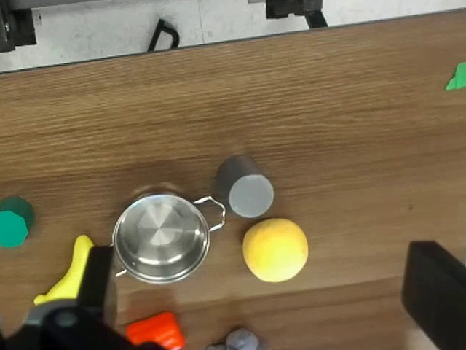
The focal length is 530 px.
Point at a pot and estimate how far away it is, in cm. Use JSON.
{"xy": [162, 237], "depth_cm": 57.9}
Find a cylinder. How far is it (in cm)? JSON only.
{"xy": [246, 189], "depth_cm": 49.8}
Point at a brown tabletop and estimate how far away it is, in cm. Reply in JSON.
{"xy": [357, 141], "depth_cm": 55.7}
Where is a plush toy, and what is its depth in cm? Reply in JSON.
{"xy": [241, 345], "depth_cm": 60.9}
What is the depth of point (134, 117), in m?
0.534
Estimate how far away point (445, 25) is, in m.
0.517
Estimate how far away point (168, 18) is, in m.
1.151
